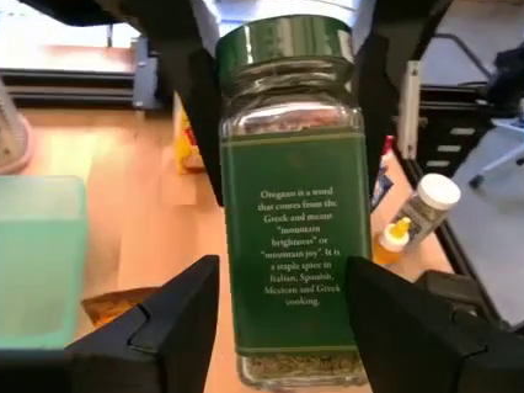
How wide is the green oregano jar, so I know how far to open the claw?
4.1 centimetres.

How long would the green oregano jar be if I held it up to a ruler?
10.7 centimetres.

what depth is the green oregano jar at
11.4 centimetres.

